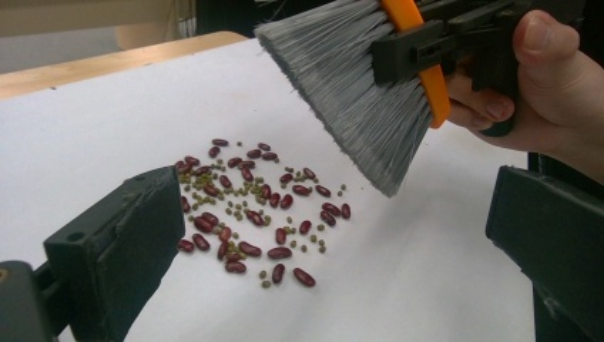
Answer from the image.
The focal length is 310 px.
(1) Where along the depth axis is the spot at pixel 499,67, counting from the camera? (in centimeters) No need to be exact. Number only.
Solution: 19
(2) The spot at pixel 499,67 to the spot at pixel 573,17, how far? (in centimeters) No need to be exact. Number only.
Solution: 4
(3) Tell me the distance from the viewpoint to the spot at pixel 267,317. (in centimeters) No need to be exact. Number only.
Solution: 19
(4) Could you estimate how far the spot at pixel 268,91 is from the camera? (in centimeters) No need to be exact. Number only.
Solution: 43
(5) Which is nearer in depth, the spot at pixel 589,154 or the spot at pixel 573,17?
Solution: spot at pixel 573,17
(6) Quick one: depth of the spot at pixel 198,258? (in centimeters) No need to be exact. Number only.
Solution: 21
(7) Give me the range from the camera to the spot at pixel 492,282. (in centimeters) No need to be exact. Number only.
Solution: 24
